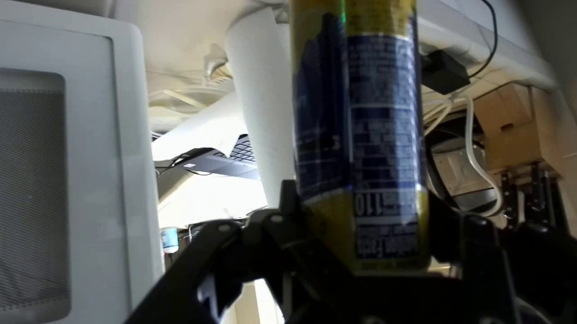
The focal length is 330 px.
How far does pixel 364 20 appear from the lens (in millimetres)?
120

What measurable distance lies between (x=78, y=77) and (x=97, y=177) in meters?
0.085

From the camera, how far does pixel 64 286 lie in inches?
8.79

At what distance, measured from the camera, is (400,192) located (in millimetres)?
119

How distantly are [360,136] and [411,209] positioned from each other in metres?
0.033

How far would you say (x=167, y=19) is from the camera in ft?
1.101

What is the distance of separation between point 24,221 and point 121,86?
0.406ft

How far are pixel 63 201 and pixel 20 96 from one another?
9.0cm

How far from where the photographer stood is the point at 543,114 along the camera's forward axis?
63.4 centimetres

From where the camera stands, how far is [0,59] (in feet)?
0.791

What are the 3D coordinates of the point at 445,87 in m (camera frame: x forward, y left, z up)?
(0.514, -0.241, 0.118)

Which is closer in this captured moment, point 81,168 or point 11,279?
point 11,279

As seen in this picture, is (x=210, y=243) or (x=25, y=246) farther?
(x=25, y=246)

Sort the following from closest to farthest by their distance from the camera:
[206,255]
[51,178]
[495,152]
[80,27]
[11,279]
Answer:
[206,255]
[11,279]
[51,178]
[80,27]
[495,152]

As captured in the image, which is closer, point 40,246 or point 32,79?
point 40,246

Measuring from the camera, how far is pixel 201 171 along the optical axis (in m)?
0.741

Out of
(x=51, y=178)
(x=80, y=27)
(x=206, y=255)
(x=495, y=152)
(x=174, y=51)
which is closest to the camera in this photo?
(x=206, y=255)

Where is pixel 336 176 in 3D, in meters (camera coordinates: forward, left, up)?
(0.121, -0.017, -0.005)

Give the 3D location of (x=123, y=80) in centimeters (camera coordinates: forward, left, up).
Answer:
(28.1, 14.2, 7.0)

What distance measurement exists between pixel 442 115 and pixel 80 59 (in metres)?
0.631

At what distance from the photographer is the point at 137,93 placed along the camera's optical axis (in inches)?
11.15

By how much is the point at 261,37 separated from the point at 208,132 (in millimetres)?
189

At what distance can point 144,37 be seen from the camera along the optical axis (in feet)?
1.140
